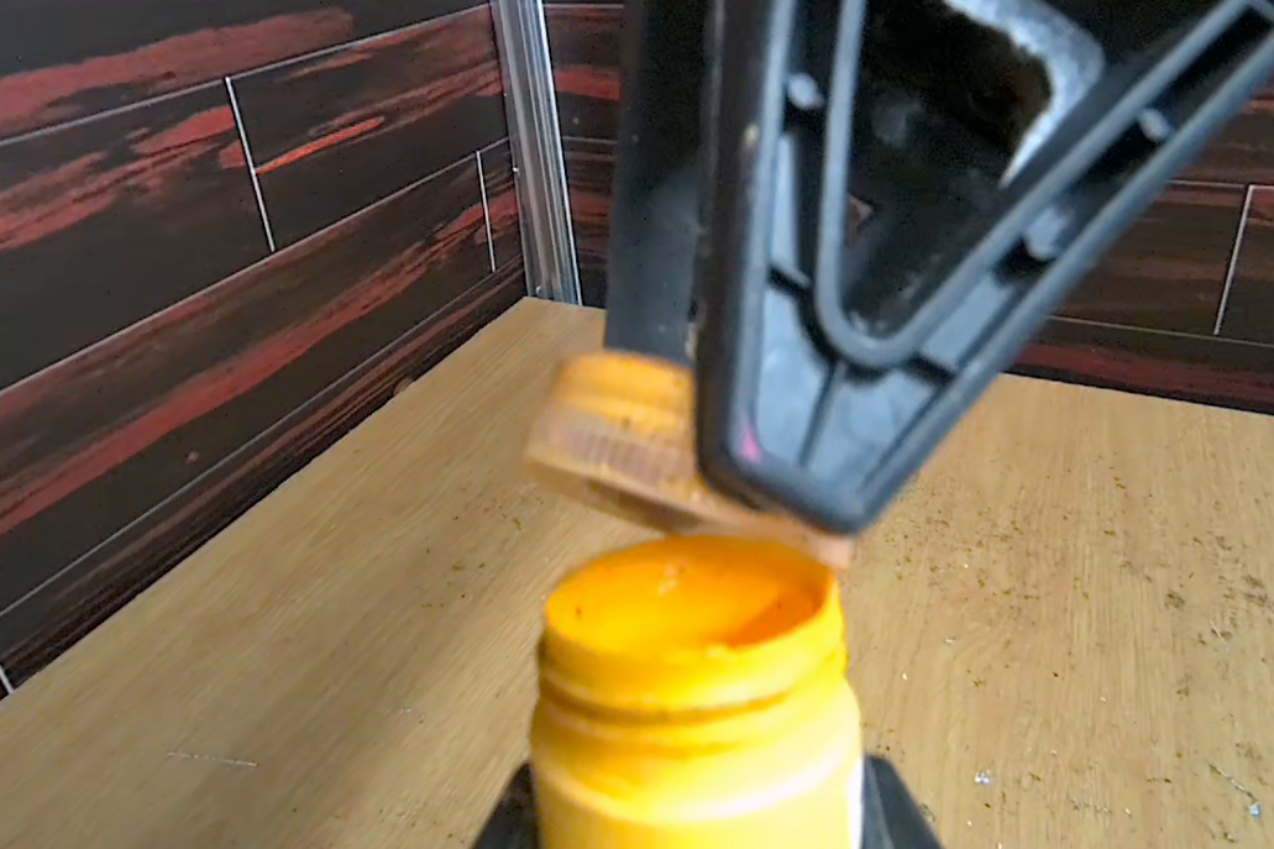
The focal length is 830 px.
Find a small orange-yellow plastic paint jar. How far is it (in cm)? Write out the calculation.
Position in the image: (691, 807)
Edges: (535, 794), (859, 794)
Size in pixels = 859 - 535 = 324 px
Actual size ≈ 2.9 cm
Depth = focal length × actual size / size in pixels = 830 × 2.9 / 324 = 7.4 cm
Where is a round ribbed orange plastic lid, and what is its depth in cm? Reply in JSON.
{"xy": [614, 436], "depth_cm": 7.7}
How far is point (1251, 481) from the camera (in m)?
0.529
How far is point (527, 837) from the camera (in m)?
0.080
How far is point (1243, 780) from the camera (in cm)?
36.4
